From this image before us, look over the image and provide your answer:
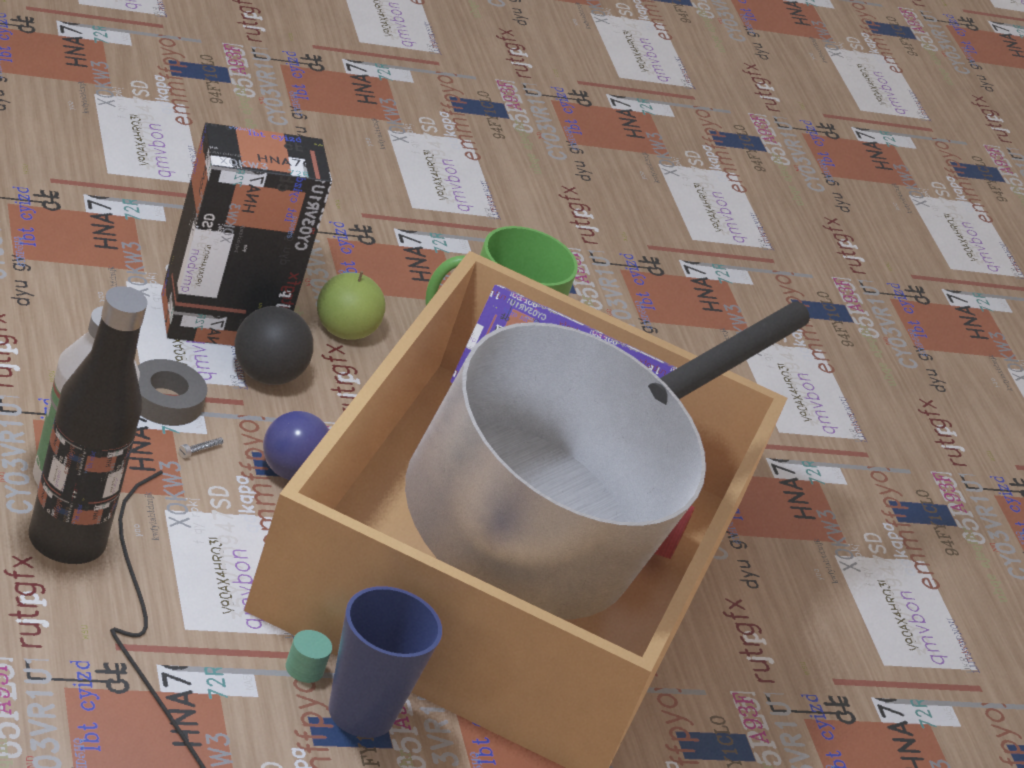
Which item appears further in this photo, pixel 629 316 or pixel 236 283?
pixel 629 316

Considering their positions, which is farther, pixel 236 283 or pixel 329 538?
pixel 236 283

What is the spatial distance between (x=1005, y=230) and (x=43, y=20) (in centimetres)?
103.8

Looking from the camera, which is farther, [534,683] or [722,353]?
[722,353]

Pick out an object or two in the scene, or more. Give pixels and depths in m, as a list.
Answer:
- pot (571, 453): 2.017 m

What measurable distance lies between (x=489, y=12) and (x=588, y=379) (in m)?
0.900

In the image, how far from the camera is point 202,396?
2077 mm

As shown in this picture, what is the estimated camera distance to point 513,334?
6.313ft

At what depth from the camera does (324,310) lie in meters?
2.202

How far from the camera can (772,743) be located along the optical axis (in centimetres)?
197.6

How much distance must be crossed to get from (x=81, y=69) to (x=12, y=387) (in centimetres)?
50.4

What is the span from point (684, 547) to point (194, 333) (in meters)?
0.454

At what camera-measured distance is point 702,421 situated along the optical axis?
2167 mm

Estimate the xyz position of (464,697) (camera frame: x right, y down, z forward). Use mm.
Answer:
(-35, 234, 1889)

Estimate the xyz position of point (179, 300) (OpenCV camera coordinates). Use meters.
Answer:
(-0.280, -0.070, 2.131)

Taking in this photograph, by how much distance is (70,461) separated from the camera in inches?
72.78

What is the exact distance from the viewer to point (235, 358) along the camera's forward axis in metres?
2.161

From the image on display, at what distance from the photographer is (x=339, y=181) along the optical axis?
2424 millimetres
